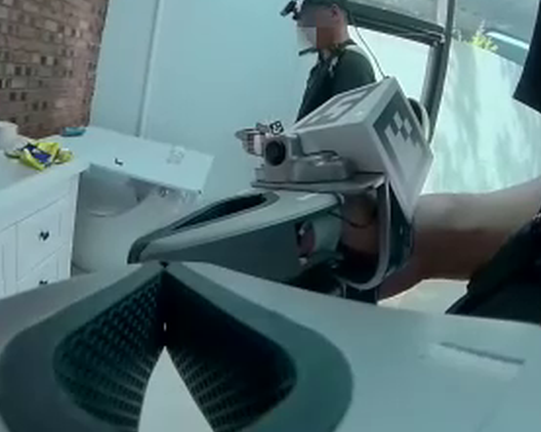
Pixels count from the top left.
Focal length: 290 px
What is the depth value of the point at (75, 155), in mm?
approx. 930 millimeters
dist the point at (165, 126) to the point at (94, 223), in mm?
approx. 783 millimeters
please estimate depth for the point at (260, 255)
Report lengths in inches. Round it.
approx. 6 inches
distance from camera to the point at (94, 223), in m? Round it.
approx. 1.36 meters
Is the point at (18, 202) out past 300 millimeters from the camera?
yes
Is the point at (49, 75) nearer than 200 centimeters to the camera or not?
yes
